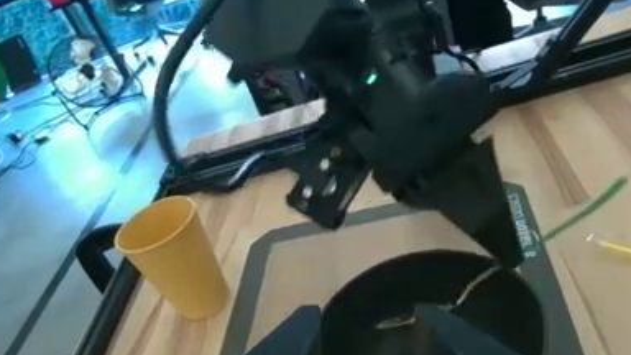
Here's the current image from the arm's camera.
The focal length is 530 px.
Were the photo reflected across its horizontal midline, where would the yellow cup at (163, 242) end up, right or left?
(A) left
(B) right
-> A
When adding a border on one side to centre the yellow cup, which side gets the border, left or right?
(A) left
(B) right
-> A
